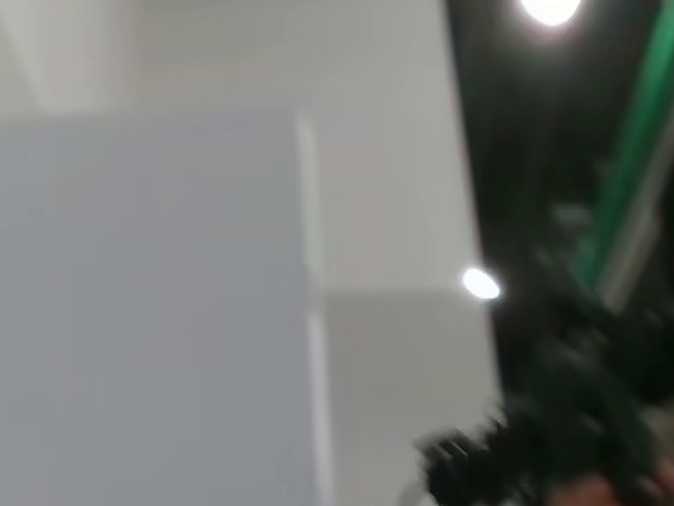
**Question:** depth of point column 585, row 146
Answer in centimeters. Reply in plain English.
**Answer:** The distance between the lens and point column 585, row 146 is 497.7 centimeters.

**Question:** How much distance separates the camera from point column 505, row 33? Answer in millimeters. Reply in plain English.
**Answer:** The camera sees point column 505, row 33 at a depth of 4428 millimeters.

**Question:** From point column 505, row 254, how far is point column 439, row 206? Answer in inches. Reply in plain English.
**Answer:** Point column 505, row 254 and point column 439, row 206 are 140.0 inches apart.

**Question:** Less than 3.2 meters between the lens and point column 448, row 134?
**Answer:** Yes.

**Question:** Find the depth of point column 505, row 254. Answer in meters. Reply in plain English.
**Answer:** Point column 505, row 254 has a depth from the camera of 5.772 meters.

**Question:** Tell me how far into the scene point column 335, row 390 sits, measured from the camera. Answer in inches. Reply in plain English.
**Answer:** The camera is separated from point column 335, row 390 by 80.8 inches.

